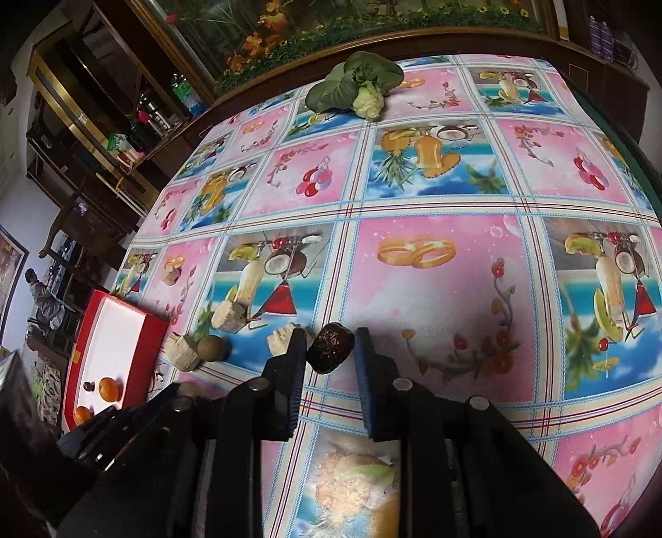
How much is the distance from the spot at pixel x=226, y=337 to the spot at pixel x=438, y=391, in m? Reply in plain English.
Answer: Straight-line distance, the spot at pixel x=226, y=337 to the spot at pixel x=438, y=391: 0.163 m.
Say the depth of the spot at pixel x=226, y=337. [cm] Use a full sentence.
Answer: Seen from the camera, the spot at pixel x=226, y=337 lies at a depth of 19.4 cm.
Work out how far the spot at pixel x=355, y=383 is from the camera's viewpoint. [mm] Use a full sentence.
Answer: From where the picture was taken, the spot at pixel x=355, y=383 is about 139 mm away.
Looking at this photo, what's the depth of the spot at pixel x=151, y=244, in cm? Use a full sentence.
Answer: The estimated depth of the spot at pixel x=151, y=244 from the camera is 35.6 cm.
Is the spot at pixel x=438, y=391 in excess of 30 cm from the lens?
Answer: no
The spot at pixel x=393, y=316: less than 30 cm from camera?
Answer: yes
